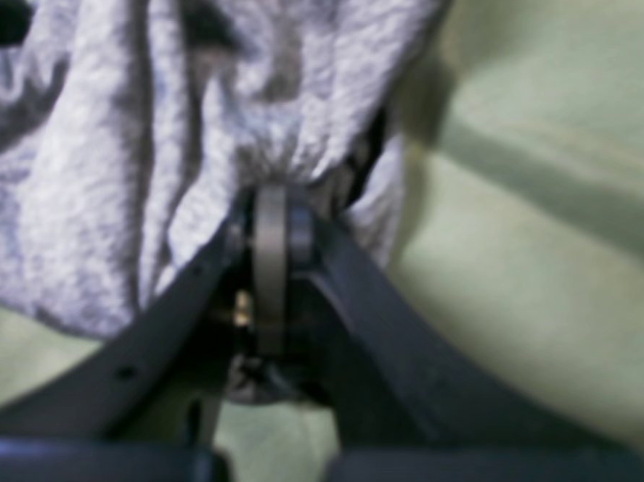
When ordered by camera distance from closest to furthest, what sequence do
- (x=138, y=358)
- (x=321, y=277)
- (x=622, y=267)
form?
(x=138, y=358)
(x=321, y=277)
(x=622, y=267)

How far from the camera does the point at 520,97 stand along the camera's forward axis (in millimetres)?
134

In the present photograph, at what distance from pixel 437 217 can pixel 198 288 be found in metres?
0.09

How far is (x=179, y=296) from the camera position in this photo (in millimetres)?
73

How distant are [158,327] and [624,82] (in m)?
0.15

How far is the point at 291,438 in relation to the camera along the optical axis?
12.9cm

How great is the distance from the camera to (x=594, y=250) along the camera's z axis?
4.73 inches

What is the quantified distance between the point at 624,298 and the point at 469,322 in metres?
0.04

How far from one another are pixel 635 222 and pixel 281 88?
4.24 inches

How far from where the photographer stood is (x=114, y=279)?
0.13m

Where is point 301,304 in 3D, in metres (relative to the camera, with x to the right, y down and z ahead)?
(-0.005, 0.015, 0.092)

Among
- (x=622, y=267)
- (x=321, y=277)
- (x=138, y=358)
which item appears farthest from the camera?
(x=622, y=267)

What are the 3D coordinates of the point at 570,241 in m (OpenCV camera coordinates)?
(0.071, 0.000, 0.122)

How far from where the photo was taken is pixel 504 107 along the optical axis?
0.442 ft

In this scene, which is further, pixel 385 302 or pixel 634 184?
pixel 634 184

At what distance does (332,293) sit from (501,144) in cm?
8.7

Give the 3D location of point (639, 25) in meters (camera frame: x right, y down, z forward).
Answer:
(0.096, -0.065, 0.129)

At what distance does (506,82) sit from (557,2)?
0.105 feet

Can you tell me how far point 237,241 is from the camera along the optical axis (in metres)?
0.09

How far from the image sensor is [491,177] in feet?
0.43

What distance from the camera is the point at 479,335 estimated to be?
0.12 m

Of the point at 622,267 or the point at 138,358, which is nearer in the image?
the point at 138,358

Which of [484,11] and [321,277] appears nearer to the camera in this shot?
[321,277]
